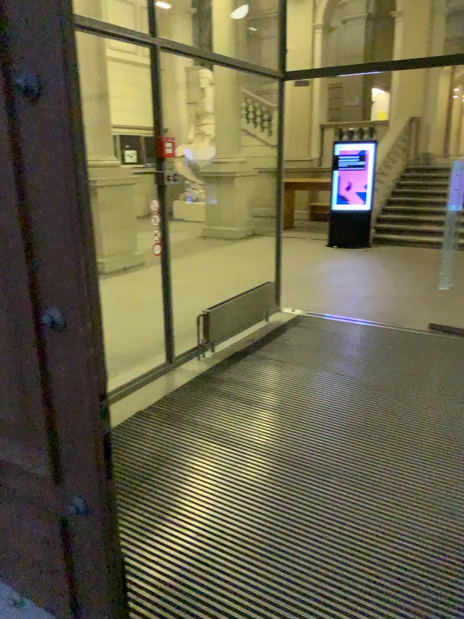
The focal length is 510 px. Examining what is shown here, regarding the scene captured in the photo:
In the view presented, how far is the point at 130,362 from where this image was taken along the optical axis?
4.11 m

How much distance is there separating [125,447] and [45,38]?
2.33 m

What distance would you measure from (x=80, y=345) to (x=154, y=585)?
4.11 feet

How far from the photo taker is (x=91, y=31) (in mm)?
3023

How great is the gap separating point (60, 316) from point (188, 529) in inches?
56.8

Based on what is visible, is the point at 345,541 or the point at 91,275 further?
the point at 345,541

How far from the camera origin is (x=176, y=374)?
390cm

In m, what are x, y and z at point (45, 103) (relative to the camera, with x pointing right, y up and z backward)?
(-0.39, 0.41, -1.07)

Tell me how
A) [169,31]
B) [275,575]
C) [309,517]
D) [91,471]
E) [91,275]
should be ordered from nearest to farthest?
1. [91,275]
2. [91,471]
3. [275,575]
4. [309,517]
5. [169,31]

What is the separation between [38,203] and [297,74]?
4.21 meters

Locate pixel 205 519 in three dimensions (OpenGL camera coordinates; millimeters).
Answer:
(-116, -988, -2338)

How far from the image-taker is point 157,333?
4.72 metres

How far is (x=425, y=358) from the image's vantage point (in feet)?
13.6

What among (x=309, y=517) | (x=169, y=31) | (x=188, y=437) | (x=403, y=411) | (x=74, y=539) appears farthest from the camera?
(x=169, y=31)

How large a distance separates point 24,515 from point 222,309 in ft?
10.0

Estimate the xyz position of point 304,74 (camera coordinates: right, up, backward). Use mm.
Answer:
(685, 2120, -4785)

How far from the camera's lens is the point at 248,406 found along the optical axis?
11.2ft

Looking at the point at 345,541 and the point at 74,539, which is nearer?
the point at 74,539

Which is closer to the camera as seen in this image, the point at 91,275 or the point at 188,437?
the point at 91,275

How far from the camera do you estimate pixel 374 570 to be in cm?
204

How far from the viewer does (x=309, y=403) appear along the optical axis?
3.42m

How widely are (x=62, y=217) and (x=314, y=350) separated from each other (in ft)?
11.3

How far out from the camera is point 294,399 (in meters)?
3.50
